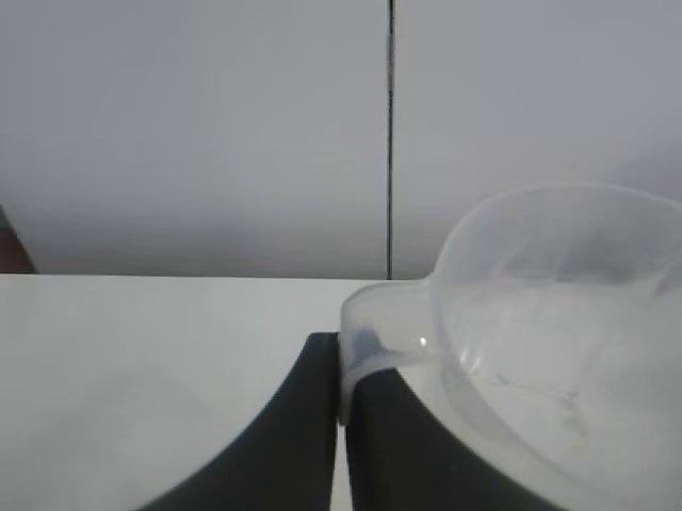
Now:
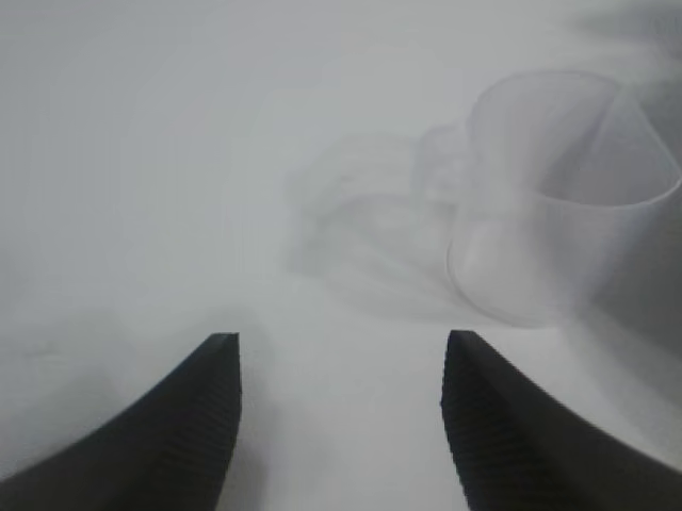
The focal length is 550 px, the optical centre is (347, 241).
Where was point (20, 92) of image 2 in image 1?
[92, 417]
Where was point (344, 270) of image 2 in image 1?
out of view
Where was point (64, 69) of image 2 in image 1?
[132, 388]
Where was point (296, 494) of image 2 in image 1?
out of view
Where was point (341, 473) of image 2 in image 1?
out of view
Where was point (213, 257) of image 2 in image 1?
out of view
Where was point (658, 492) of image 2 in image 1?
on the gripper
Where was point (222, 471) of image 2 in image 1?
on the gripper
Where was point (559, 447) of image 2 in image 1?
on the gripper
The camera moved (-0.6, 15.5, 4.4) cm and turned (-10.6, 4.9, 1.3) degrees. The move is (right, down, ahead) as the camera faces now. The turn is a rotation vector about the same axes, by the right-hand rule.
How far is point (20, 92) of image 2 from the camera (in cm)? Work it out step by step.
Same point in image 1: (92, 417)
Lens distortion: small
Corrected for the turn = (92, 417) rotated by (10.6, -4.9, -1.3) degrees = (48, 321)
Disparity in y = 321 - 92 = 229 px
Pixels from centre = 321 - 241 = 80 px
Depth = (focal length · move down - pixels from centre · move ahead) / disparity = (550 · 15.5 - 80 · 4.4) / 229 = (8525 - 352) / 229 = 8173 / 229 = 35.7 cm
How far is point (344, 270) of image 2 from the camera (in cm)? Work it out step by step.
Same point in image 1: out of view, so can't triangulate
Depth by eye ≈ 26.4 cm
